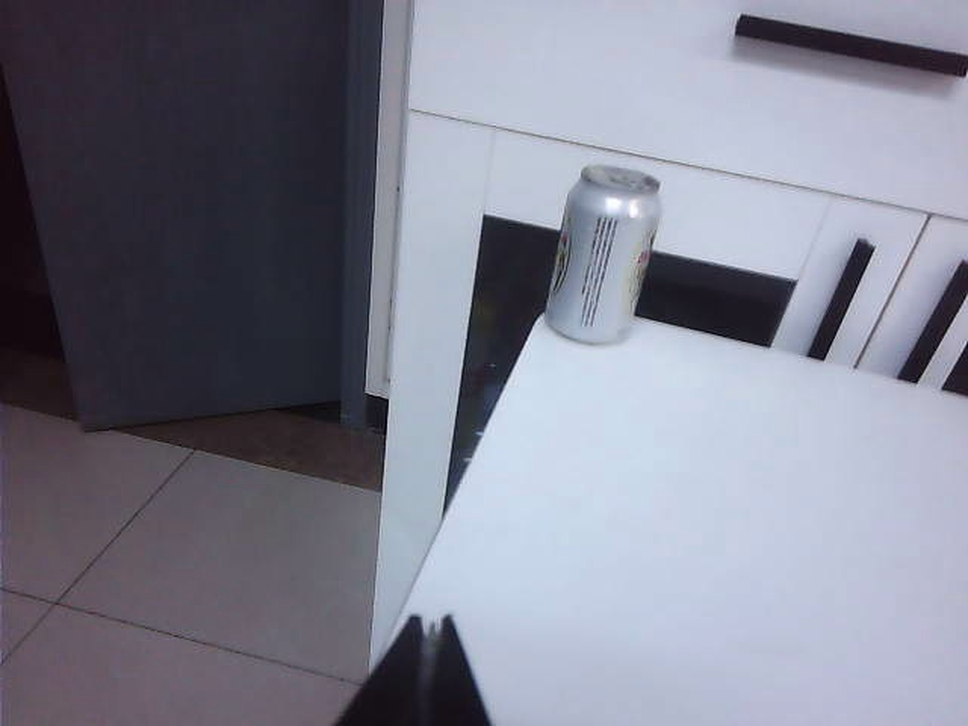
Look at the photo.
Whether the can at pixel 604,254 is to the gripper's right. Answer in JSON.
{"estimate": true}
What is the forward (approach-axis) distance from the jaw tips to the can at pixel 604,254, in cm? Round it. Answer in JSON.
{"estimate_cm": 37}
